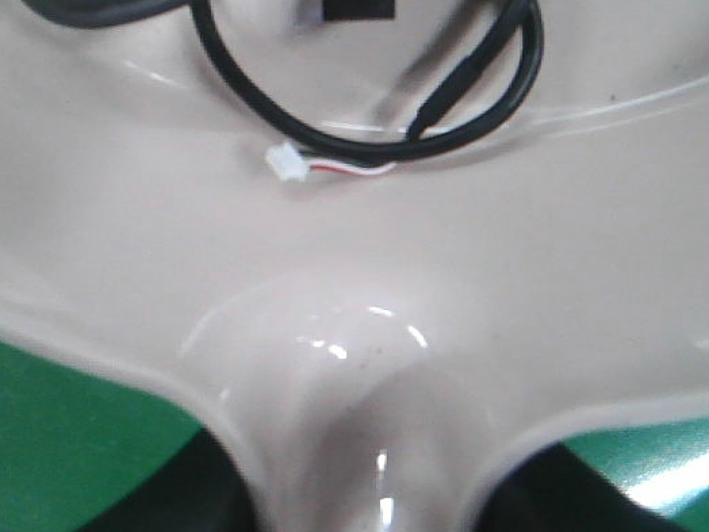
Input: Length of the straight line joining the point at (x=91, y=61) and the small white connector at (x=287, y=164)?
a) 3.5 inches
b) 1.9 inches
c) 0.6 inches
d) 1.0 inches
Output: b)
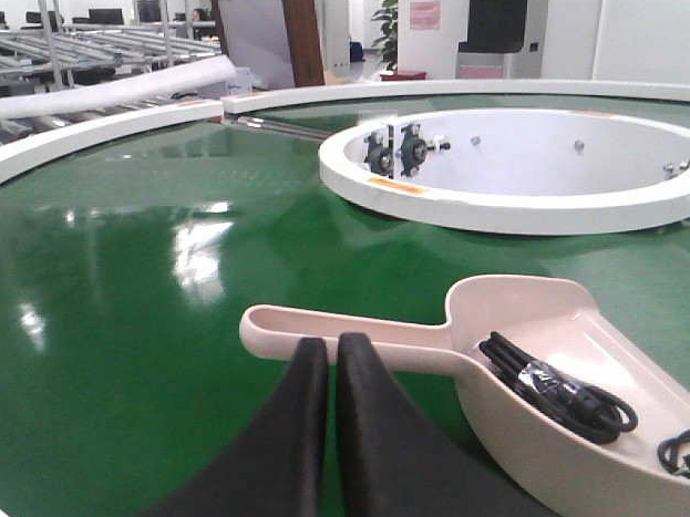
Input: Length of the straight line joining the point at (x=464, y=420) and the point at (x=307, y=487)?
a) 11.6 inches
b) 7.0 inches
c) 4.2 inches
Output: a)
